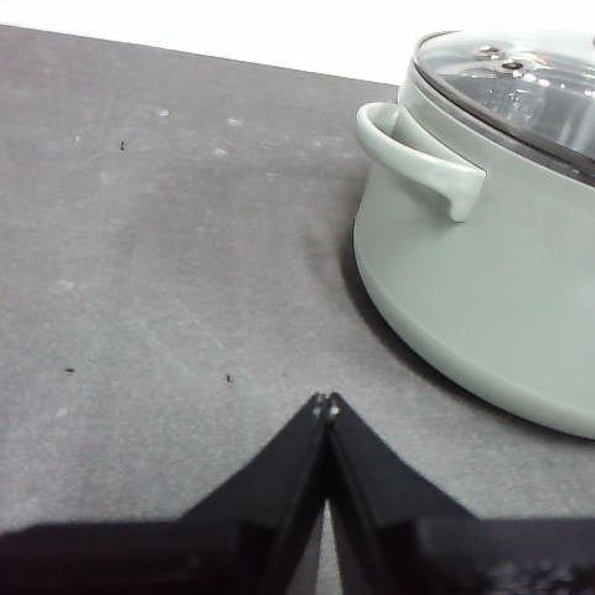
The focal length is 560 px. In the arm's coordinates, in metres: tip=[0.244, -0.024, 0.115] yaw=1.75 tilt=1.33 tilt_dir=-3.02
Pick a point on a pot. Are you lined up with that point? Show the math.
Pot: at (534, 217)
Where the gripper would land, going straight down: below the picture
Gap right in the picture ≈ 0.083 m
Gap up in the picture ≈ 0.110 m
Picture right, in the arm's axes = (cos(yaw), sin(yaw)) = (cos(1.75), sin(1.75)) = (-0.178, 0.984)
Picture up, in the arm's axes = (-sin(yaw), cos(yaw)) = (-0.984, -0.178)
Move = gap right * picture right + gap up * picture up = 0.083 * (-0.178, 0.984) + 0.110 * (-0.984, -0.178) = (-0.123, 0.062) m
Target = tip + move = (0.244, -0.024) + (-0.123, 0.062) = (0.121, 0.038) m
Distance to move = sqrt((-0.123)^2 + 0.062^2) = 0.138 m
Lined up (within 0.02 m)? 0.138 >= 0.02, so no
